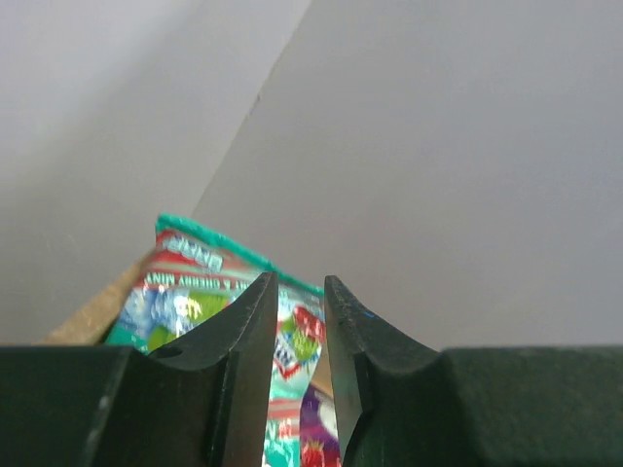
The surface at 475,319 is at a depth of 43.0 centimeters.
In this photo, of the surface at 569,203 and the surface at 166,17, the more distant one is the surface at 569,203.
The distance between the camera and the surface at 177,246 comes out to 22.6 centimeters.
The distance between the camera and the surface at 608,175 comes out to 35.5 centimeters.
